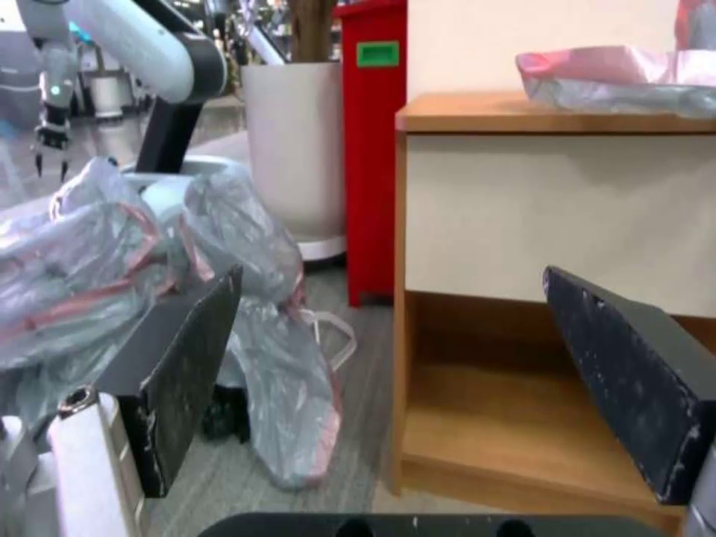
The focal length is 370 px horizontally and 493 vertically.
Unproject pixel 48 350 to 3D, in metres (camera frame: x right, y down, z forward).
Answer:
(-0.442, 0.091, 0.524)

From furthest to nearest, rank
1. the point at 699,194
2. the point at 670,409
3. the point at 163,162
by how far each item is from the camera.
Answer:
1. the point at 163,162
2. the point at 699,194
3. the point at 670,409

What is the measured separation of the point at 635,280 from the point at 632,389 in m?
0.382

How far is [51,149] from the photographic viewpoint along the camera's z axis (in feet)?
3.891

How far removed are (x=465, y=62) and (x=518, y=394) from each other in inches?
17.78

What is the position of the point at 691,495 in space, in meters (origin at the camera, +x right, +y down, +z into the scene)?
(0.069, 0.035, 0.075)

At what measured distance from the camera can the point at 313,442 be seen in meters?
0.590

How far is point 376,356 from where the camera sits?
83.1 cm

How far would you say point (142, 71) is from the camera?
3.450ft

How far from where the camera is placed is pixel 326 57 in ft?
3.466

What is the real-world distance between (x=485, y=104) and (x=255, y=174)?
792 mm

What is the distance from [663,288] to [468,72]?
0.413m

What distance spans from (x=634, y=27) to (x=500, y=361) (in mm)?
472

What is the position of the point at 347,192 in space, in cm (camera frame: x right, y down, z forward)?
(-2.0, -14.1, 91.6)

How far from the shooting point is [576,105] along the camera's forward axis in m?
0.341

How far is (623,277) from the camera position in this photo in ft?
1.270

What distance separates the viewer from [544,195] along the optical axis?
383 mm

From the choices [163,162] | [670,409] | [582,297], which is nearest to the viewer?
[670,409]

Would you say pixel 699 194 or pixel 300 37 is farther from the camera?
pixel 300 37

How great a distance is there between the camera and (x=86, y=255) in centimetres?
64.1

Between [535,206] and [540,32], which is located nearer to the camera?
[535,206]

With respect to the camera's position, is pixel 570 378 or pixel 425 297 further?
pixel 425 297

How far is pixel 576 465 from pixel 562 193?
1.040 feet
